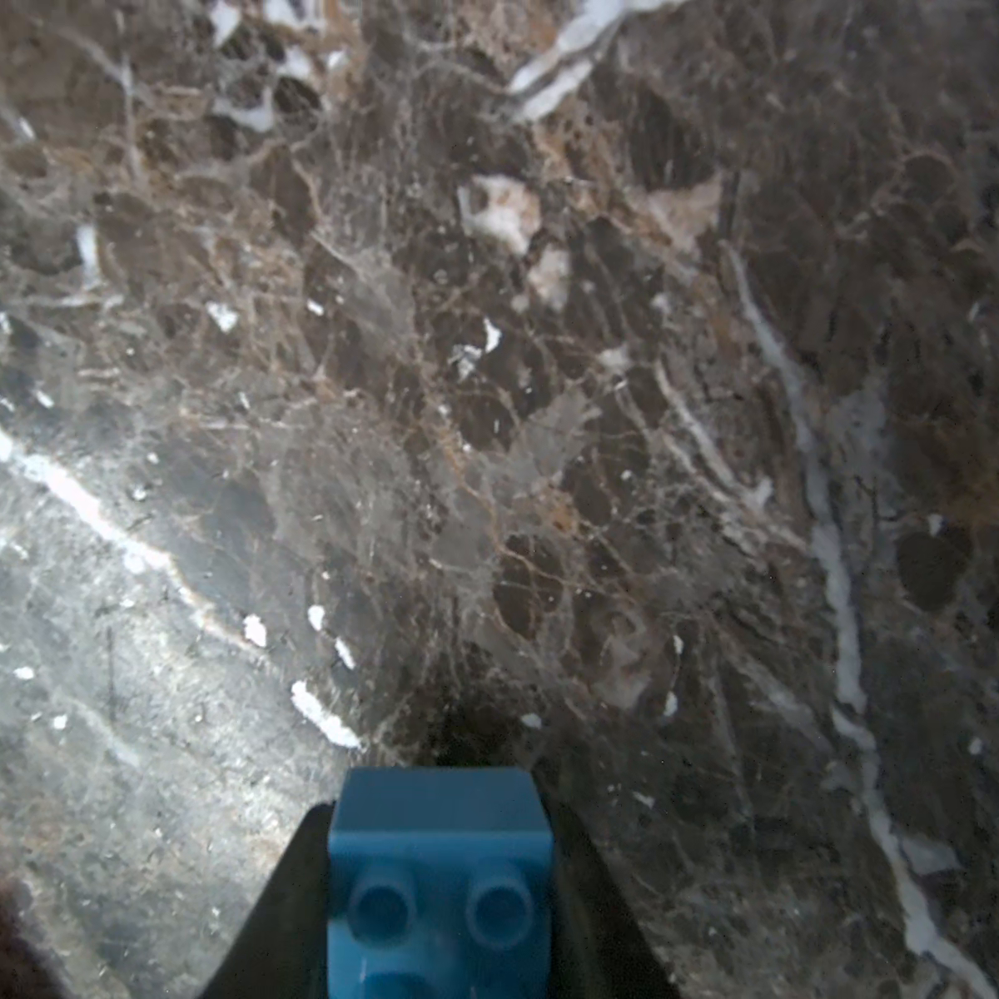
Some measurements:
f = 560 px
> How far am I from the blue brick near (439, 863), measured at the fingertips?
Approximately 0.7 inches.
